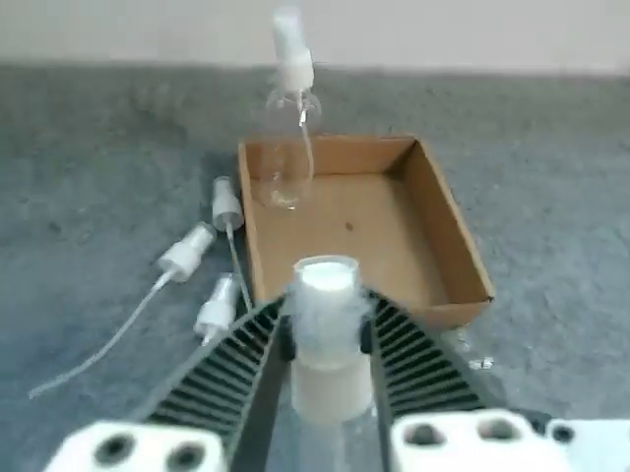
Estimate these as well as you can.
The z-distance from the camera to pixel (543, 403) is 282 millimetres.
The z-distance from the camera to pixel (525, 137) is 415 millimetres.
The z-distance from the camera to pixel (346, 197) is 342 millimetres.
